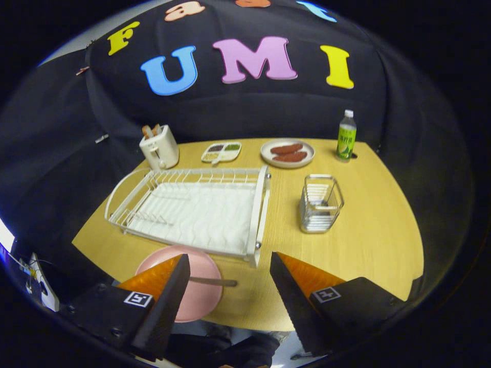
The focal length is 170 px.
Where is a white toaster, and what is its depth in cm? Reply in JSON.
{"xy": [159, 147], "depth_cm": 59.8}
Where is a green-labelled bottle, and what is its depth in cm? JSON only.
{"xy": [347, 135], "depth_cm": 41.7}
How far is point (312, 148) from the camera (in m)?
0.557
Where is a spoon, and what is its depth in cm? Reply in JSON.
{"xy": [214, 281], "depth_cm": 27.1}
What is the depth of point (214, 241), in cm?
35.1
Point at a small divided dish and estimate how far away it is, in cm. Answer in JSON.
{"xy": [222, 152], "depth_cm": 68.1}
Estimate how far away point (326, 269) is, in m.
0.239
